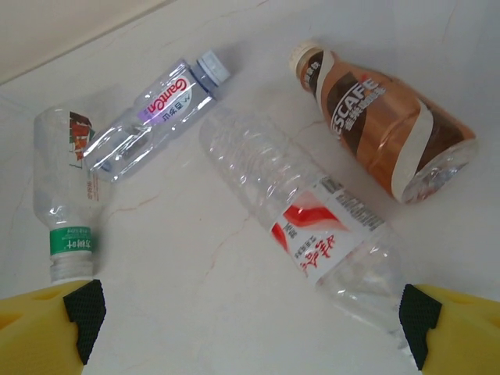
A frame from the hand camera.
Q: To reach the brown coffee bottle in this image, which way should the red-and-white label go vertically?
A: up
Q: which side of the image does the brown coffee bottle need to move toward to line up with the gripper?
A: left
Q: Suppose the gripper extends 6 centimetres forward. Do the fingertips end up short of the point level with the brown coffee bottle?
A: yes
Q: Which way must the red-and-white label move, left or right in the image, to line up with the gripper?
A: left
